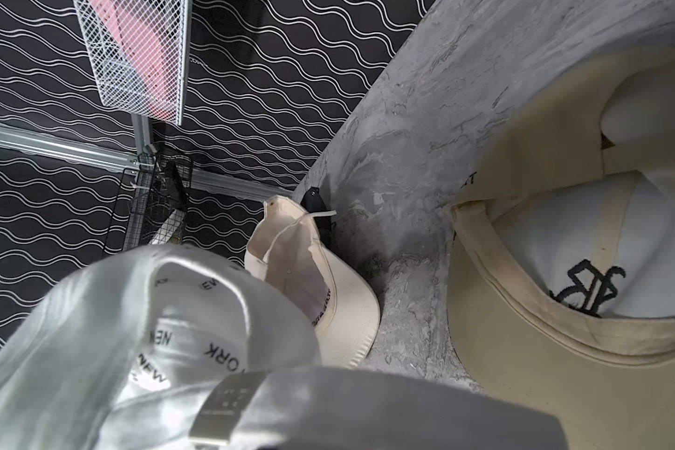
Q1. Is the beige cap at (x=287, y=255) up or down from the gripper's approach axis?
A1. Down.

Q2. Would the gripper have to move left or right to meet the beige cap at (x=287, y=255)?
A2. left

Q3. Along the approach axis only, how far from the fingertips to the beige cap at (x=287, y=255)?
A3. Approximately 0.395 m.

